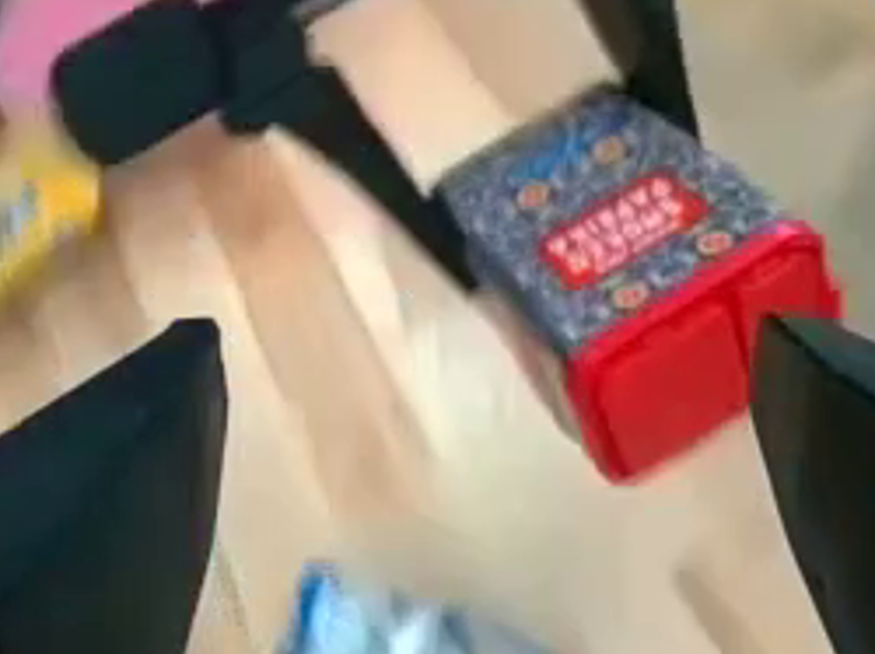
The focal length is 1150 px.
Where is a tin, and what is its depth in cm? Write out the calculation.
Position in the image: (642, 278)
Opposite edges: (532, 333), (756, 190)
Size in pixels = sqrt((756 - 532)^2 + (333 - 190)^2) = 266 px
Real size: about 6.1 cm
Distance = focal length * real size / size in pixels = 1150 * 6.1 / 266 = 26.4 cm
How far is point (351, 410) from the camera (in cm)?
42.4
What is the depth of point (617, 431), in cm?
25.4
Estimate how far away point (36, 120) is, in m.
0.56
